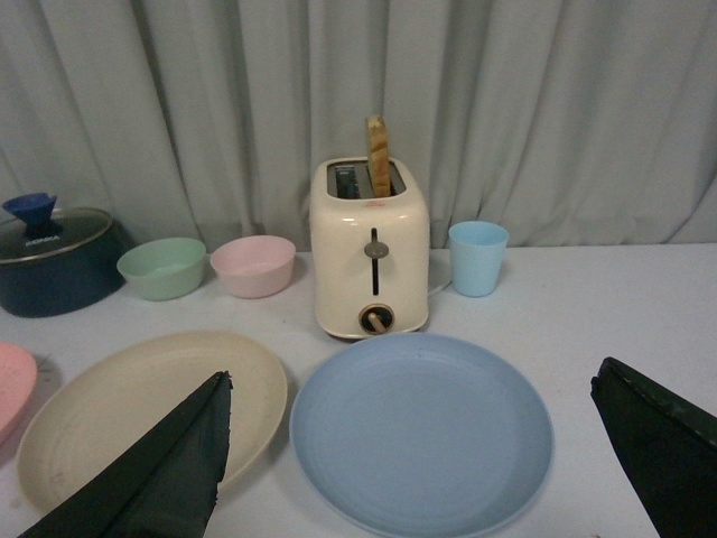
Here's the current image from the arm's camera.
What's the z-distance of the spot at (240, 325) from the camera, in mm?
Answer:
566 mm
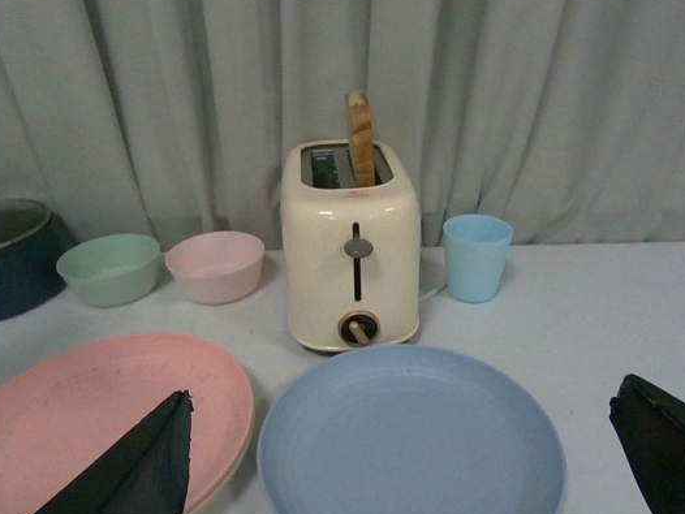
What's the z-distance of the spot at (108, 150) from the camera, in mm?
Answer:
637 mm
